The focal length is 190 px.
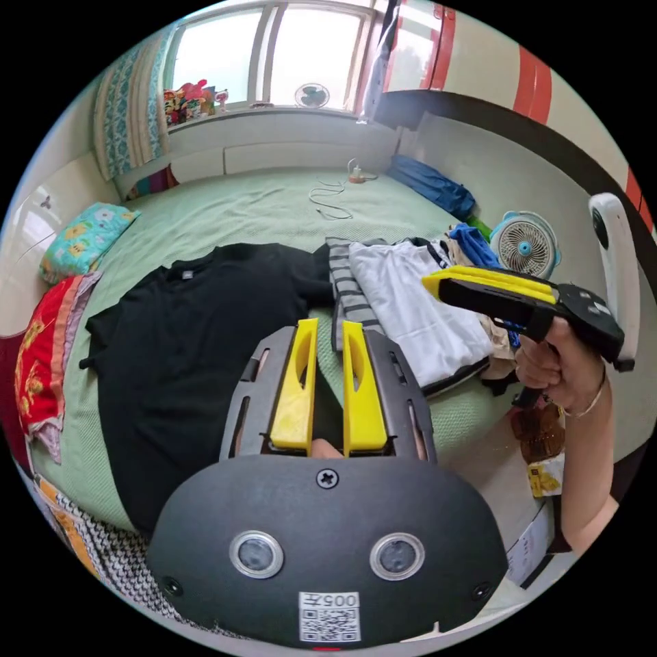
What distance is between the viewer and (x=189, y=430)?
252mm

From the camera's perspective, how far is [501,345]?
290 mm

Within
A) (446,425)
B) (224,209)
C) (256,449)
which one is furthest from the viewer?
(224,209)

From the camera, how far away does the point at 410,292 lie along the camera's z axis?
0.381 meters

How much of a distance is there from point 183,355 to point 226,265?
25.7cm

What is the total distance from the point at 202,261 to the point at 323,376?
455mm

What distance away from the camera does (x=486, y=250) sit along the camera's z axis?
0.339m

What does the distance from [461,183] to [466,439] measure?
1478 mm

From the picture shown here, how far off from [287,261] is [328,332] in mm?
228

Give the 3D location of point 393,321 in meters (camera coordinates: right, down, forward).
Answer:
(0.118, -0.022, 0.348)

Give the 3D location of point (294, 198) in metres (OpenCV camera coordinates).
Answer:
(-0.166, -0.625, 0.758)

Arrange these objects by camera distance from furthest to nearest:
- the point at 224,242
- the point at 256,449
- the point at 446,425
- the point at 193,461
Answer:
1. the point at 224,242
2. the point at 446,425
3. the point at 193,461
4. the point at 256,449

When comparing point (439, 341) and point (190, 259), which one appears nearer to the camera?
point (439, 341)

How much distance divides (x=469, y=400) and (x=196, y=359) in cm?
56.2

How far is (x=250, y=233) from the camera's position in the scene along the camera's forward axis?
0.546m

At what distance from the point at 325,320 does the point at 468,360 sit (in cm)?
30.1

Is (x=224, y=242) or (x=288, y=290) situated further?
(x=224, y=242)

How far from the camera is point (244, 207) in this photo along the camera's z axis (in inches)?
26.77

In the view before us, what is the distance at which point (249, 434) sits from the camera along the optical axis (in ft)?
0.203

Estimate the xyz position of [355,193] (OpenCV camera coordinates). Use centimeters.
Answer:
(13.6, -75.2, 86.9)

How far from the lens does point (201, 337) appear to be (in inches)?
13.41

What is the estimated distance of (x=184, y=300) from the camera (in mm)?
374
